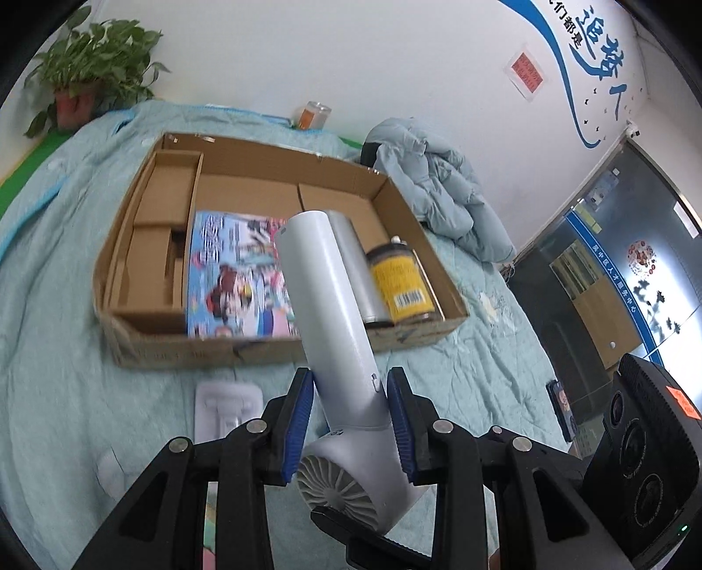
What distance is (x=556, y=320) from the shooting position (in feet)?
6.638

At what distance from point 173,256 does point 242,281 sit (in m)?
0.094

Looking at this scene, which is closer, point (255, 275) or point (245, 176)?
point (255, 275)

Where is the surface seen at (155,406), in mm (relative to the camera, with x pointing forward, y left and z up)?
(191, 183, -96)

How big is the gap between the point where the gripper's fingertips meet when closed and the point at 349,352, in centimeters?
1.8

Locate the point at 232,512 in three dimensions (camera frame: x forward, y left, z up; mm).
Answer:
(44, 27, -48)

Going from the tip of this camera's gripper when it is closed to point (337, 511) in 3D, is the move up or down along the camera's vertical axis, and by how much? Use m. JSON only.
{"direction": "down", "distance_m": 0.057}

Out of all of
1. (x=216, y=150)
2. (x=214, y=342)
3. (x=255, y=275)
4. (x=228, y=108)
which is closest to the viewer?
(x=214, y=342)

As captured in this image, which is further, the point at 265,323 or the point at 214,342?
the point at 265,323

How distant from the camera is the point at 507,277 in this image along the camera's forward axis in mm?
2441

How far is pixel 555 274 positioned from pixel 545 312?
15.12 inches

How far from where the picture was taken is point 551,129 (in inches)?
40.21

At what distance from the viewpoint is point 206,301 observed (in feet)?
0.782

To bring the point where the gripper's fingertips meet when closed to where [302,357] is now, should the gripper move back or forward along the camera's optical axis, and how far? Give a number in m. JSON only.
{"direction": "forward", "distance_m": 0.150}

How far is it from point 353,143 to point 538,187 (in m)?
1.500

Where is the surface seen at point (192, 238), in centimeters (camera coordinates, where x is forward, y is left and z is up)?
(26.7, 18.3, 7.6)

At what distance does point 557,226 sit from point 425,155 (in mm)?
2253

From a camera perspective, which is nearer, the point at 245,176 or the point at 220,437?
the point at 220,437

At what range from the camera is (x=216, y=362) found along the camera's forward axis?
23.0 centimetres

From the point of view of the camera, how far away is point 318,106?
2.260ft

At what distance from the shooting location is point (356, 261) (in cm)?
30.4

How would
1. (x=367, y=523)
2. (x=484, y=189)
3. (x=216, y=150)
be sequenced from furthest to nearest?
1. (x=484, y=189)
2. (x=216, y=150)
3. (x=367, y=523)

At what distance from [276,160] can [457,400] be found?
0.503 metres

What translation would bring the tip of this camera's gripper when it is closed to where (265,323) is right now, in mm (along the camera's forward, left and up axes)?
(128, 85, 15)

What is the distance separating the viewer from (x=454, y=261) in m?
0.621

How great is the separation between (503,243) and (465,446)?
696 mm

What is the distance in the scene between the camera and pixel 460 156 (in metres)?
0.601
